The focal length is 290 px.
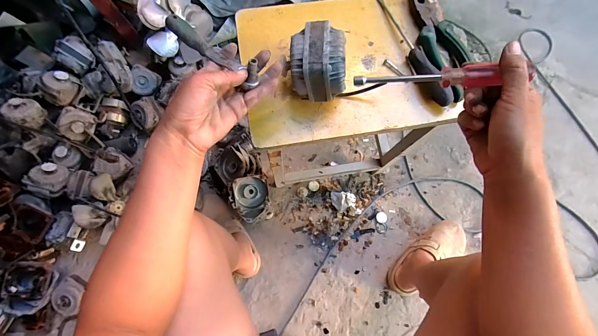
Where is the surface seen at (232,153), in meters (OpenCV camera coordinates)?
(-0.169, -0.036, 0.741)

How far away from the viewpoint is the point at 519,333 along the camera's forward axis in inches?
10.63

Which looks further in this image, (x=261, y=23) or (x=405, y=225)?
(x=405, y=225)

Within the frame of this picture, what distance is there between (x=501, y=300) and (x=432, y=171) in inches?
24.05

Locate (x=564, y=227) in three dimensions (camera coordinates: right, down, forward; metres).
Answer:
(0.731, 0.164, 0.797)

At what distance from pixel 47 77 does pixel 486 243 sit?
3.336ft

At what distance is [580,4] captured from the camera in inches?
39.48

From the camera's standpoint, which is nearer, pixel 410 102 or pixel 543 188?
pixel 543 188

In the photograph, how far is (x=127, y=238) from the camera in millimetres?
284

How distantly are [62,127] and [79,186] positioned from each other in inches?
6.62

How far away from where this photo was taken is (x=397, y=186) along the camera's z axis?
85.0cm

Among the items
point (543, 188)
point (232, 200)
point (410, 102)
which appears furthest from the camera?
point (232, 200)

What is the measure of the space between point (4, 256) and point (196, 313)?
0.605 meters

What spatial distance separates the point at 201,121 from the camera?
1.025 feet

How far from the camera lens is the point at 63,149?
790 mm

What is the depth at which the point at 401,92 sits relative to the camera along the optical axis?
441 millimetres

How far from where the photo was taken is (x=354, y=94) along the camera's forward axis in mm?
428

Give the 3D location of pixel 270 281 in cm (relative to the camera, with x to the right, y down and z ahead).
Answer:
(-7.6, 30.5, 77.8)

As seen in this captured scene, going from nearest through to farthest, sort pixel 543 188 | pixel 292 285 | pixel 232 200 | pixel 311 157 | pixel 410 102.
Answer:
1. pixel 543 188
2. pixel 410 102
3. pixel 232 200
4. pixel 292 285
5. pixel 311 157

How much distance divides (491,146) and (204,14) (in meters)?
0.829

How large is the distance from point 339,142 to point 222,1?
547 millimetres

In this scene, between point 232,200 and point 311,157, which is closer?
point 232,200

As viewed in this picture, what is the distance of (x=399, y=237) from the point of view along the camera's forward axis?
2.669 ft
